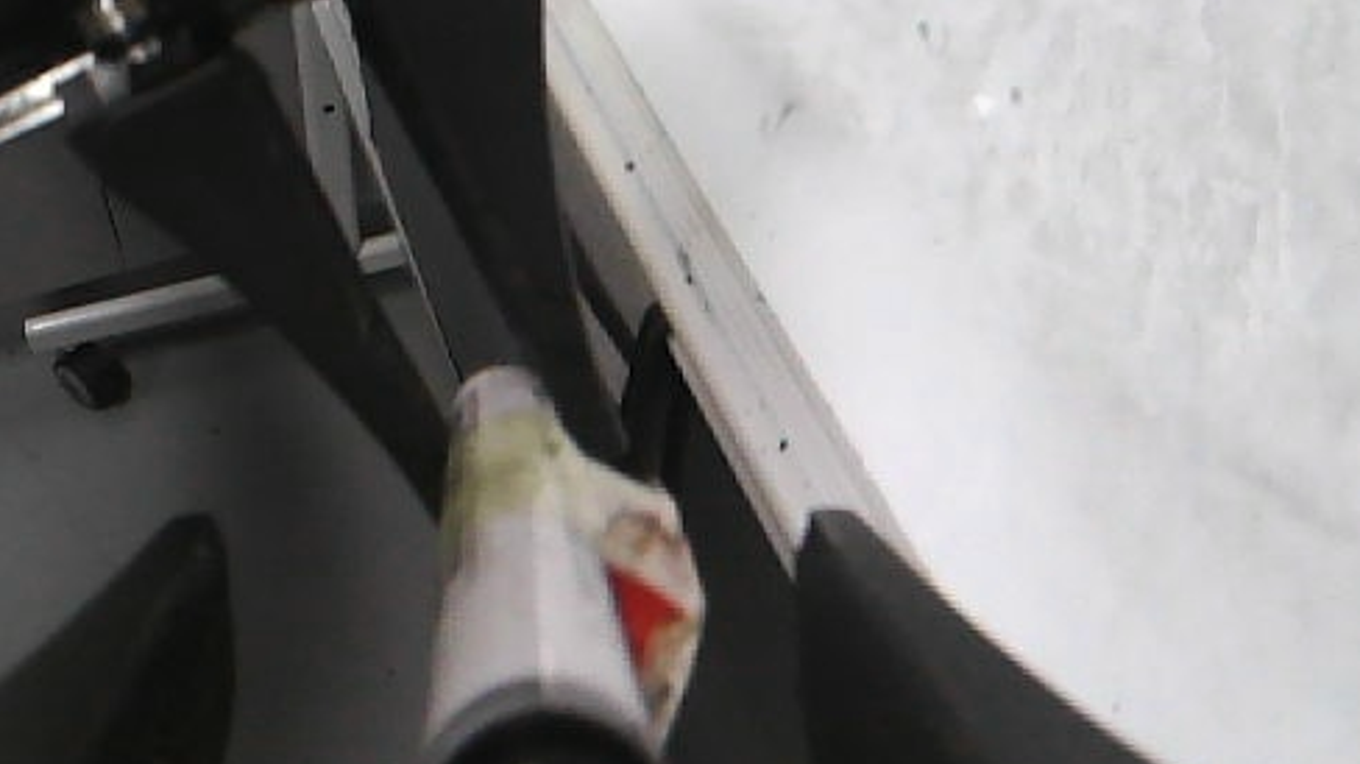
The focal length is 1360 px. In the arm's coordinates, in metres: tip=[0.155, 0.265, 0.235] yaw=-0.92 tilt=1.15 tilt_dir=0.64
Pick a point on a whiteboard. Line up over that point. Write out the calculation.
Whiteboard: pixel (1124, 154)
Where the gripper would land: (528, 606)
Gap right in the image ≈ 0.107 m
Gap up in the image ≈ 0.114 m
Image right, in the arm's axes = (cos(yaw), sin(yaw)) = (cos(-0.92), sin(-0.92)) = (0.606, -0.796)
Image up, in the arm's axes = (-sin(yaw), cos(yaw)) = (0.796, 0.606)
Move = gap right × image right + gap up × image up = 0.107 × (0.606, -0.796) + 0.114 × (0.796, 0.606) = (0.156, -0.016) m
Target = tip + move = (0.155, 0.265) + (0.156, -0.016) = (0.311, 0.249) m
Length of the move = √(0.156² + (-0.016)²) = 0.157 m
Lined up already (within 0.02 m)? 0.157 ≥ 0.02, so no
